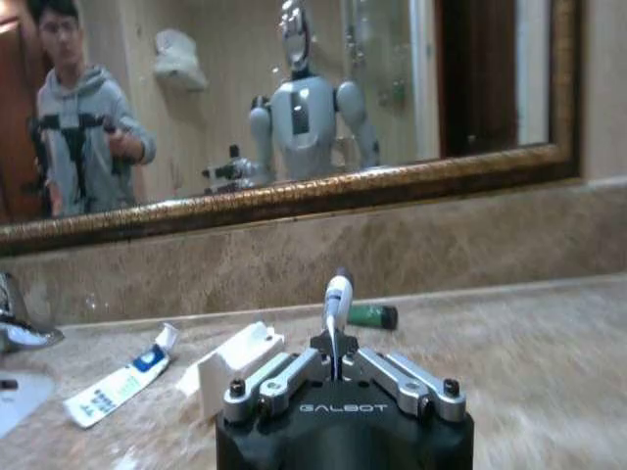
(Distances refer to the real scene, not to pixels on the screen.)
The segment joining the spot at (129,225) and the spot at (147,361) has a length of two hundred sixty-three millimetres.
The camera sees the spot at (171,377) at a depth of four hundred forty-seven millimetres.
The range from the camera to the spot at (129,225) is six hundred thirty-one millimetres.
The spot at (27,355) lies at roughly five hundred ninety-two millimetres from the camera.
